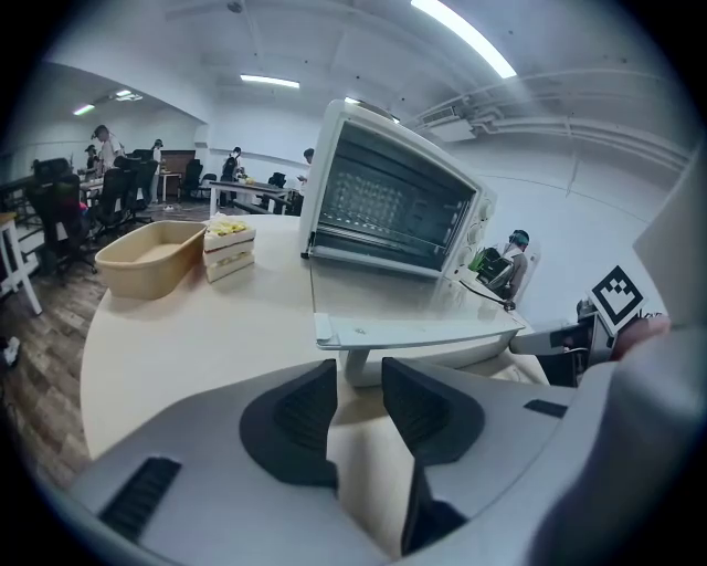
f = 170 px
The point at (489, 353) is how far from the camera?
~19.1 centimetres
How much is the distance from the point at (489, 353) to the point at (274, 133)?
~494.9 centimetres
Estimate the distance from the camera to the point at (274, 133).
~293.6 centimetres
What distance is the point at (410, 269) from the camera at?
~36.0 centimetres
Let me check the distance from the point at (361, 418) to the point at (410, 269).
~31.0 centimetres
